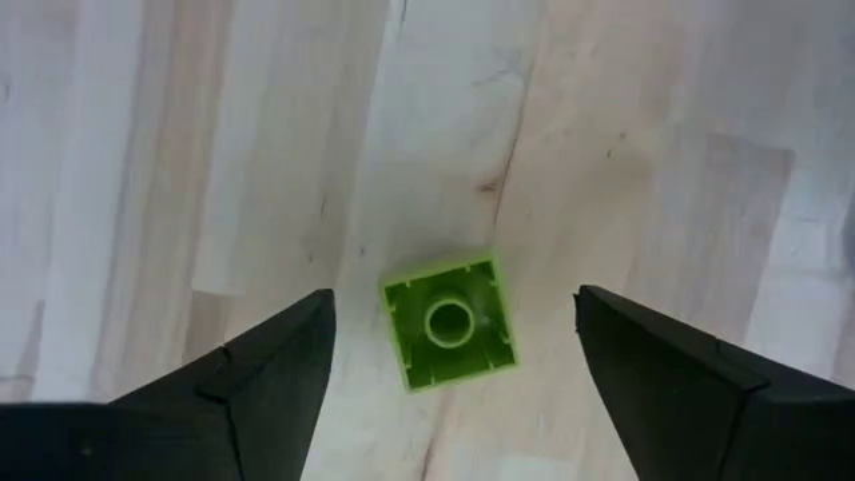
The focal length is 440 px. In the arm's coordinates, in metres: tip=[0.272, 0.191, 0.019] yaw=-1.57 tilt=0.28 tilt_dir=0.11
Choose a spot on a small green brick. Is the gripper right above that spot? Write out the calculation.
Small green brick: at (448, 325)
Spot straight below the gripper: (466, 303)
Gap right in the image ≈ -0.005 m
Gap up in the image ≈ -0.006 m
Image right, in the arm's axes = (cos(yaw), sin(yaw)) = (cos(-1.57), sin(-1.57)) = (0.001, -1.000)
Image up, in the arm's axes = (-sin(yaw), cos(yaw)) = (1.000, 0.001)
Move = gap right · image right + gap up · image up = -0.005 · (0.001, -1.000) + (-0.006) · (1.000, 0.001) = (-0.006, 0.005) m
Target = tip + move = (0.272, 0.191) + (-0.006, 0.005) = (0.266, 0.196) m
Length of the move = √((-0.006)² + 0.005²) = 0.008 m
Lined up (within 0.02 m)? 0.008 < 0.02, so yes
